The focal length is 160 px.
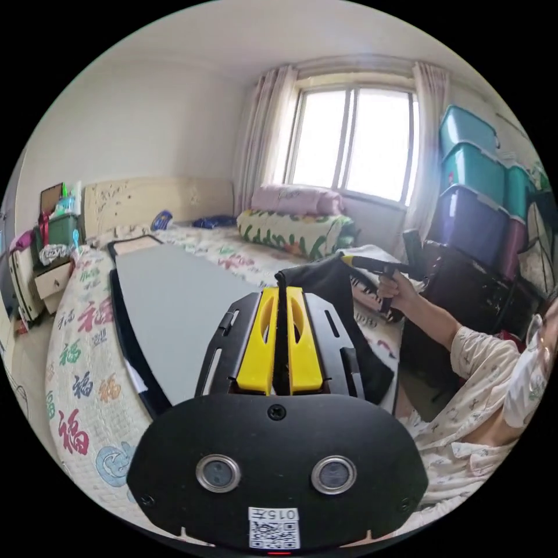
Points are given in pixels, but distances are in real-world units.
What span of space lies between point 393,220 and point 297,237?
155.4cm

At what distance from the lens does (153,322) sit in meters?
0.663

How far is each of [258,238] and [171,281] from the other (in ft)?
4.705

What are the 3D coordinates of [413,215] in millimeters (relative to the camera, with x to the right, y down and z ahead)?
(1738, -928, 1649)

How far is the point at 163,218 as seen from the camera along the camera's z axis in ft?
8.350

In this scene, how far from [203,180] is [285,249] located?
2757 millimetres

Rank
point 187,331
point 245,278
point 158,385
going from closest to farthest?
point 158,385, point 187,331, point 245,278

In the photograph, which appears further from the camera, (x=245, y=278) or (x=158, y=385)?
(x=245, y=278)

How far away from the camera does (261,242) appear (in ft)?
7.355

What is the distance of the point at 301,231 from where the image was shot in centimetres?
185.9

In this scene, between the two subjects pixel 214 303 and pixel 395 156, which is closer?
pixel 214 303

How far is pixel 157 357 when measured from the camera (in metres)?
0.512

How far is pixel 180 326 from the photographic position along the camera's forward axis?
69.3 centimetres

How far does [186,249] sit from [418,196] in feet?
9.933

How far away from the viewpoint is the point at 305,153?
9.227 ft

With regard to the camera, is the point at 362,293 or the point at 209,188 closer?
the point at 362,293

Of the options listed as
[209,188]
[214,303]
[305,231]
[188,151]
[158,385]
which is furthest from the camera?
[209,188]

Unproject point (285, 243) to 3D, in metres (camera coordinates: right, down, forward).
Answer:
(0.036, -0.524, 2.008)

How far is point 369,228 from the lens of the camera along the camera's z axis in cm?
228.4

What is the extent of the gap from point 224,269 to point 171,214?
251.7cm

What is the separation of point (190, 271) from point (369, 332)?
1388 millimetres

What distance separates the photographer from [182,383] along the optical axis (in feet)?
1.497

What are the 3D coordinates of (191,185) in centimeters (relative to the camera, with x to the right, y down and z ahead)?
(-196.9, -215.8, 283.3)
